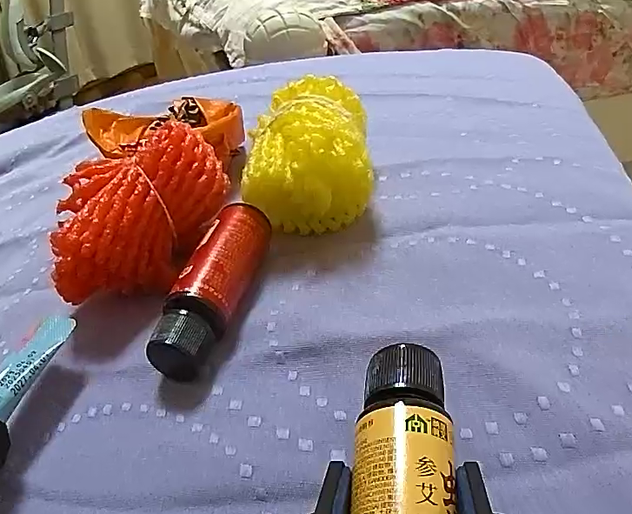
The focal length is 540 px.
Input: Distance from camera to the surface at (332, 497): does it exceed 20 cm? Answer yes or no.
Output: no
Input: Determine whether the surface at (34, 202) is positioned at a distance of less than 10 cm from the camera. Answer yes or no.
Output: no
Input: Estimate the distance that separates the surface at (516, 136) and the surface at (34, 202). No need to be exact.
Output: 29 cm
Input: Which of the surface at (487, 224) and the surface at (535, 64) is the camera farther from?
Output: the surface at (535, 64)
Input: From where the camera sits, does the surface at (516, 136) lie nearer than the surface at (449, 363)? Answer yes or no.
Output: no
Input: Depth of the surface at (630, 317) from the viewer? No need to be exact.
Output: 15 cm
